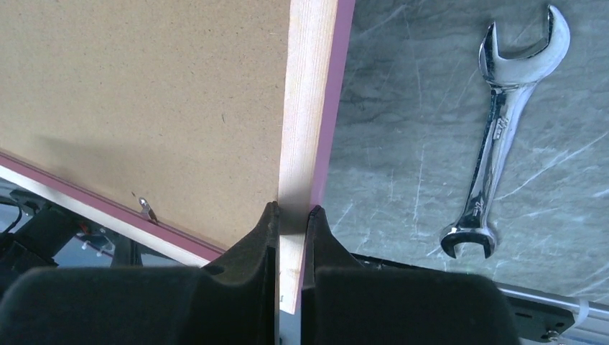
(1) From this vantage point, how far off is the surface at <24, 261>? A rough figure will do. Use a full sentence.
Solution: The camera sees the surface at <24, 261> at a depth of 17 inches.
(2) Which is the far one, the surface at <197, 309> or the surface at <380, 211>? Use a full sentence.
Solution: As for the surface at <197, 309> and the surface at <380, 211>, the farther away is the surface at <380, 211>.
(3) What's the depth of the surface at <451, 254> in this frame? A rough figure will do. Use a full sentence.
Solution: The surface at <451, 254> appears at a camera distance of 12 inches.
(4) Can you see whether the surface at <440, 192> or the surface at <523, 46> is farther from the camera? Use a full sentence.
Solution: In this photo, of the surface at <440, 192> and the surface at <523, 46>, the more distant one is the surface at <440, 192>.
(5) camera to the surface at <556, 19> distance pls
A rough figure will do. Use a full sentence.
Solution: Measured from the camera, the surface at <556, 19> is 6 inches away.
